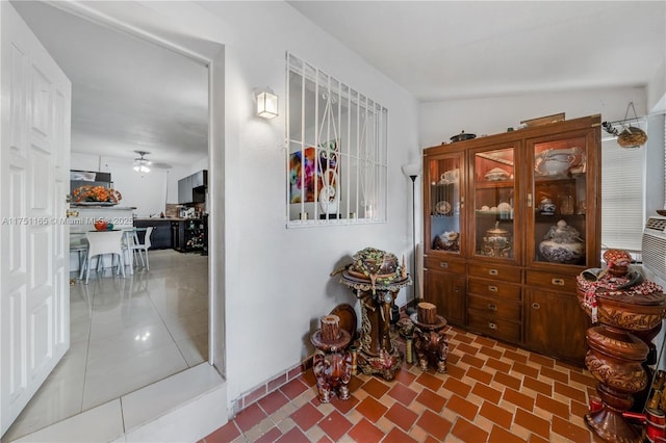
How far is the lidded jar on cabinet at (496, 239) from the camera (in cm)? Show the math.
Edges: (497, 220), (497, 257)
Real size: about 34.8 cm
Size in the image = 257 - 220 = 37 px
Focal length: about 240 px
Distance = focal length * real size / size in the image = 240 * 34.8 / 37 = 225.7 cm
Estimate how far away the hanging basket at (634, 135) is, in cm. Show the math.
Edges: (616, 137), (647, 137)
Real size: about 24.1 cm
Size in the image = 647 - 616 = 31 px
Distance = focal length * real size / size in the image = 240 * 24.1 / 31 = 186.6 cm
